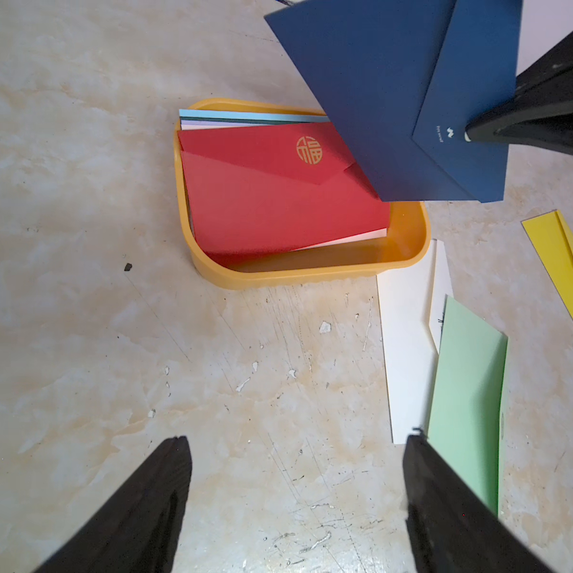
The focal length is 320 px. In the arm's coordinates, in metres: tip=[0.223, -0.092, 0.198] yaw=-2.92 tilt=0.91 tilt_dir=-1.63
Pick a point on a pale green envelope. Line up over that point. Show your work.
Pale green envelope: at (462, 430)
Going straight down, the gripper lands at: (212, 432)
Error right in the picture ≈ 0.262 m
Error up in the picture ≈ -0.003 m
Picture right, in the arm's axes = (cos(yaw), sin(yaw)) = (cos(-2.92), sin(-2.92)) = (-0.976, -0.220)
Picture up, in the arm's axes = (-sin(yaw), cos(yaw)) = (0.220, -0.976)
Move = error right × picture right + error up × picture up = 0.262 × (-0.976, -0.220) + (-0.003) × (0.220, -0.976) = (-0.256, -0.055) m
Goal = tip + move = (0.223, -0.092) + (-0.256, -0.055) = (-0.033, -0.147) m
Length of the move = √((-0.256)² + (-0.055)²) = 0.262 m
Lined up already (within 0.02 m)? 0.262 ≥ 0.02, so no
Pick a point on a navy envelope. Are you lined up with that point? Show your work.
Navy envelope: at (364, 48)
Going straight down, the gripper lands at: (212, 432)
Error right in the picture ≈ 0.047 m
Error up in the picture ≈ 0.195 m
Picture right, in the arm's axes = (cos(yaw), sin(yaw)) = (cos(-2.92), sin(-2.92)) = (-0.976, -0.220)
Picture up, in the arm's axes = (-sin(yaw), cos(yaw)) = (0.220, -0.976)
Move = error right × picture right + error up × picture up = 0.047 × (-0.976, -0.220) + 0.195 × (0.220, -0.976) = (-0.003, -0.201) m
Goal = tip + move = (0.223, -0.092) + (-0.003, -0.201) = (0.220, -0.293) m
Length of the move = √((-0.003)² + (-0.201)²) = 0.201 m
Lined up (within 0.02 m)? 0.201 ≥ 0.02, so no
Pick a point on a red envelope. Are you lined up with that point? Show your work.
Red envelope: at (281, 194)
Going straight down, the gripper lands at: (212, 432)
Error right in the picture ≈ 0.037 m
Error up in the picture ≈ 0.181 m
Picture right, in the arm's axes = (cos(yaw), sin(yaw)) = (cos(-2.92), sin(-2.92)) = (-0.976, -0.220)
Picture up, in the arm's axes = (-sin(yaw), cos(yaw)) = (0.220, -0.976)
Move = error right × picture right + error up × picture up = 0.037 × (-0.976, -0.220) + 0.181 × (0.220, -0.976) = (0.004, -0.185) m
Goal = tip + move = (0.223, -0.092) + (0.004, -0.185) = (0.227, -0.277) m
Length of the move = √(0.004² + (-0.185)²) = 0.185 m
Lined up (within 0.02 m)? 0.185 ≥ 0.02, so no
